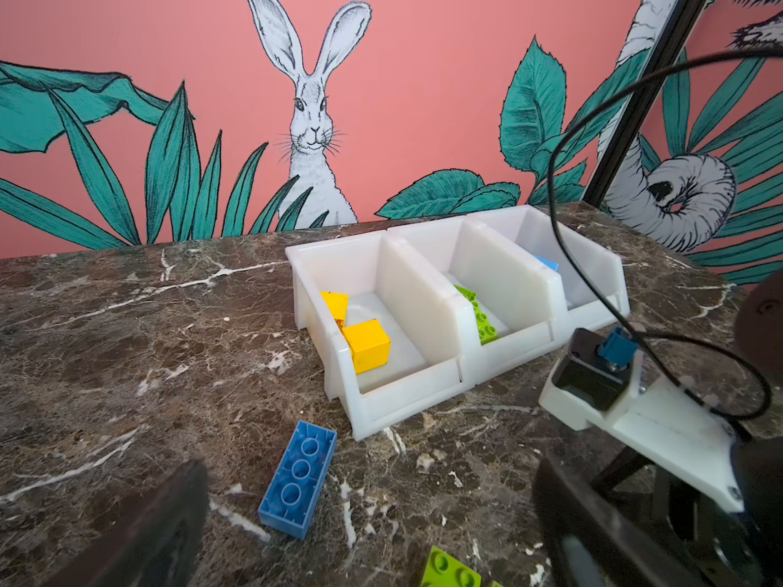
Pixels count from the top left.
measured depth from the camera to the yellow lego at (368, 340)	317 millimetres
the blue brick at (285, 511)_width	35 millimetres
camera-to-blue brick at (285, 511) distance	220 millimetres
